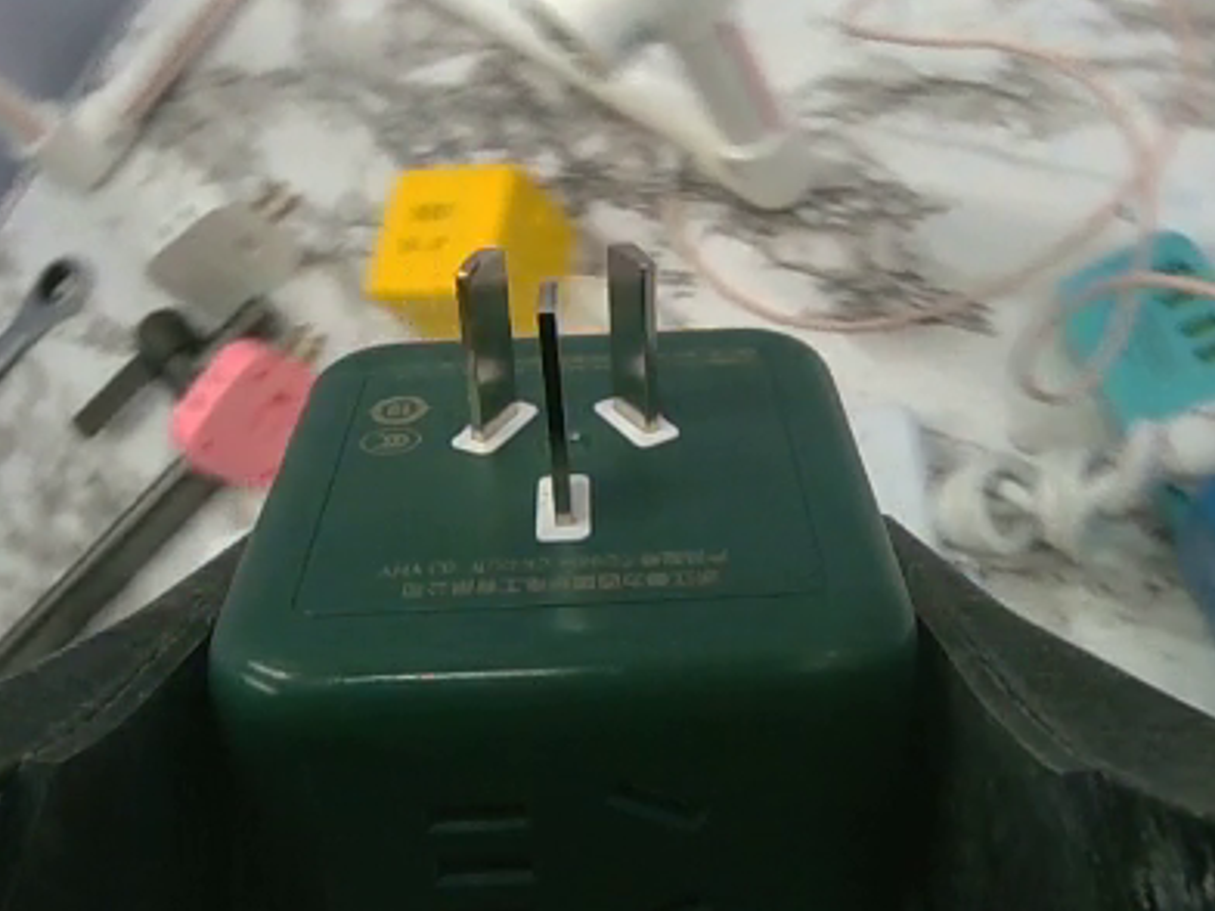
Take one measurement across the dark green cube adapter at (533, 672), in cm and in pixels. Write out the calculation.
Actual span: about 5.3 cm
Edge pixels: (216, 688), (912, 653)
Span in pixels = sqrt((912 - 216)^2 + (688 - 653)^2) = 697 px
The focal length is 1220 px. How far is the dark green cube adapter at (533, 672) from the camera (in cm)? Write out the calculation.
Distance = focal length * actual span / span in pixels = 1220 * 5.3 / 697 = 9.3 cm
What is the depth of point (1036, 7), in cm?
48.6
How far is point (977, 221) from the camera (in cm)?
46.3
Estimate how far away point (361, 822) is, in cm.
9.6
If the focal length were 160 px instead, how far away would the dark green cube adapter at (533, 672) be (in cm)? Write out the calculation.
Distance = focal length * actual span / span in pixels = 160 * 5.3 / 697 = 1.2 cm
